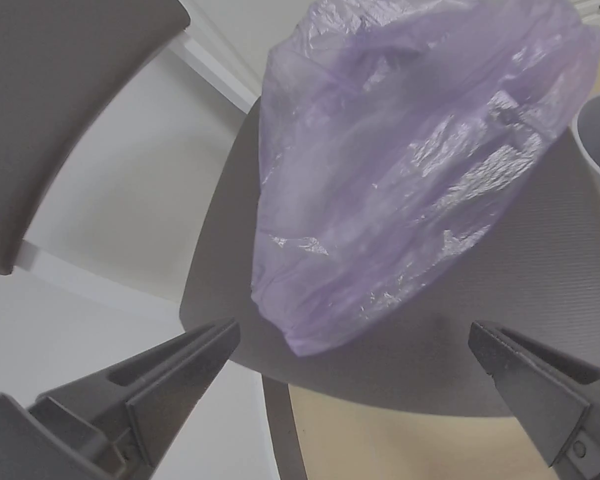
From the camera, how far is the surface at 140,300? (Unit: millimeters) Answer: That's 252 millimeters.
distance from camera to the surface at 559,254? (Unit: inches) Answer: Estimated at 3.6 inches.
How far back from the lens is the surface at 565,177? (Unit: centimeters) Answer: Depth: 9.8 centimeters.
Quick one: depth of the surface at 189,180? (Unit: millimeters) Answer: That's 653 millimeters.
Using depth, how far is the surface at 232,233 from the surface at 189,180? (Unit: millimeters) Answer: roughly 469 millimeters
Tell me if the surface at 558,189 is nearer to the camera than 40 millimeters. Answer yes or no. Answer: No.
